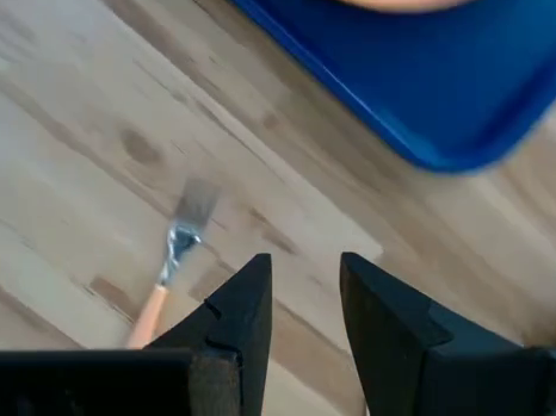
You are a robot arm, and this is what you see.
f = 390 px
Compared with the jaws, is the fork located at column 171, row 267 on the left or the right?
left
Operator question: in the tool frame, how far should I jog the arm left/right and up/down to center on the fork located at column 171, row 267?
left by 0.093 m, down by 0.102 m
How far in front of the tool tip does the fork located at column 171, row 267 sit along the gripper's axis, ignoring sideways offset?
0.176 m
